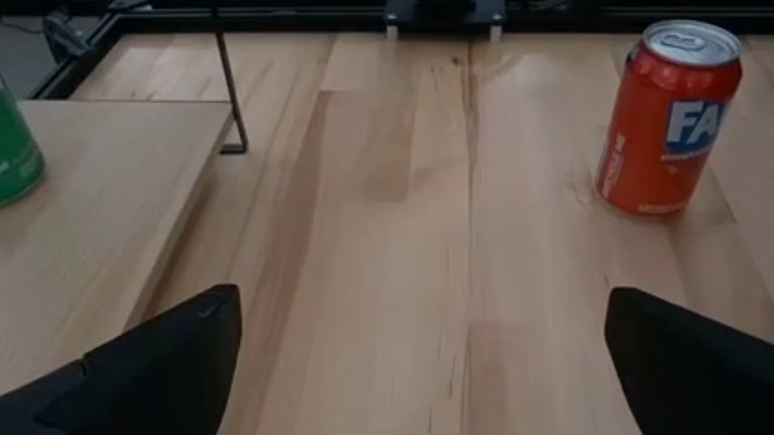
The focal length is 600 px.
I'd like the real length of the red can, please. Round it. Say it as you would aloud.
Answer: five inches
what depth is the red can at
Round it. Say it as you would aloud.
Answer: thirteen inches
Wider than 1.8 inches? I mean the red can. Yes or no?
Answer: yes
